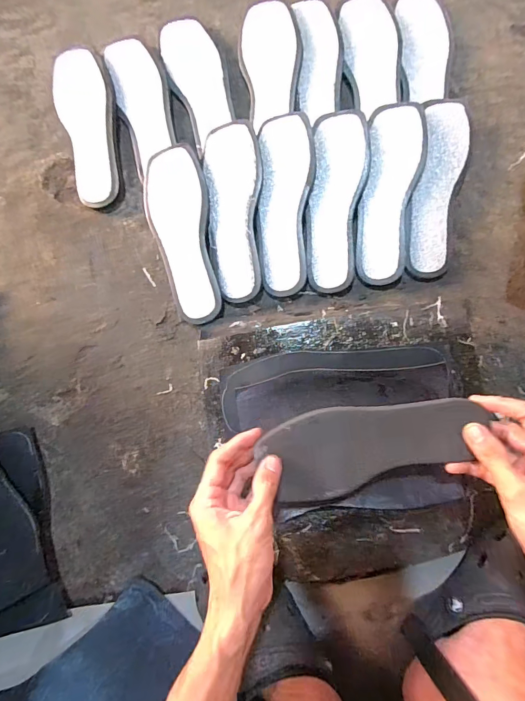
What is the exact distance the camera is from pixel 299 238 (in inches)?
18.94

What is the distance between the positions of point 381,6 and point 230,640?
75.0cm

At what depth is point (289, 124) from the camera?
475 millimetres

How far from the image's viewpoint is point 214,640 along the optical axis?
0.946ft

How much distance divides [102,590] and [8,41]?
0.79m

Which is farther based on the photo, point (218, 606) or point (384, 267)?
point (384, 267)

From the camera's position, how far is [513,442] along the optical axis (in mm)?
362

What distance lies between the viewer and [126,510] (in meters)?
0.49

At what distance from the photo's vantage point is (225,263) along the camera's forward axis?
1.601 feet

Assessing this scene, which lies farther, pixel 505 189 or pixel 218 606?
pixel 505 189

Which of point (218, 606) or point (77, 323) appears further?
point (77, 323)

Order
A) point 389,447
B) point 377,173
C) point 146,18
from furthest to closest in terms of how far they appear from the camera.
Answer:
point 146,18 > point 377,173 > point 389,447

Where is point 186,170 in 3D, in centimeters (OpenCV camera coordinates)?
(-9.9, -23.5, 47.5)

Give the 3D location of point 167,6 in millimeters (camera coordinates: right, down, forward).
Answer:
(-139, -503, 531)

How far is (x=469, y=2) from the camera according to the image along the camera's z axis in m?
0.51

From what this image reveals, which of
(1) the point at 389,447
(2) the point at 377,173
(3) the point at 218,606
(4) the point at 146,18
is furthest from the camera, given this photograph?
(4) the point at 146,18

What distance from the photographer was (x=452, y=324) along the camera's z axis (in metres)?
0.44

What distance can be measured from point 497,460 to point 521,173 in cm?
39.3

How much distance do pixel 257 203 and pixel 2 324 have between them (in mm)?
388

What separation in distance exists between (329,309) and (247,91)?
327mm

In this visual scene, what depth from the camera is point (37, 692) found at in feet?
1.46

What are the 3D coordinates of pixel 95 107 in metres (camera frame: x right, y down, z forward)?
(-0.229, -0.335, 0.499)

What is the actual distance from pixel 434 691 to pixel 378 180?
57.1cm
